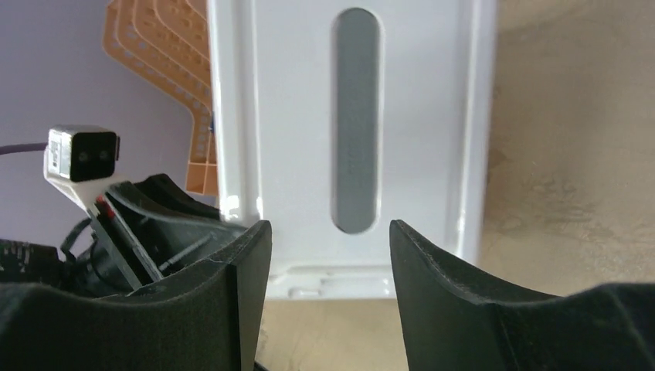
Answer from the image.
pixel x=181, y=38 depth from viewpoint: 60.1 cm
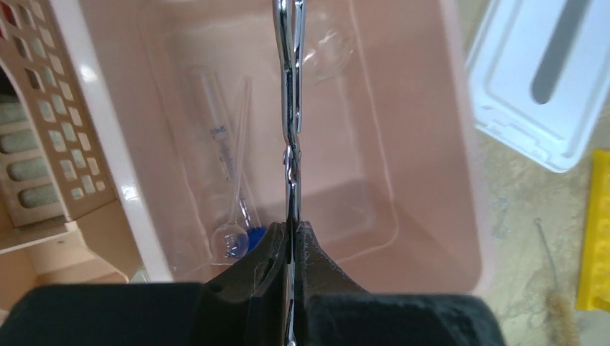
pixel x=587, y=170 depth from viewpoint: 43.2 cm
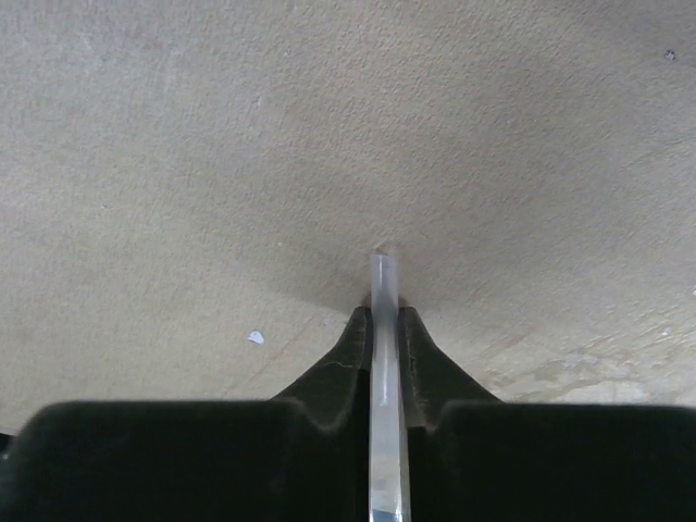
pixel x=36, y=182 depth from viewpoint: 12.8 cm
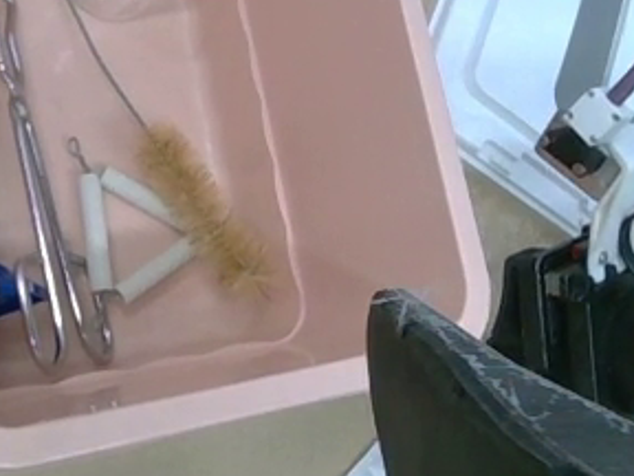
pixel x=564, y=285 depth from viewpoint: 42.0 cm
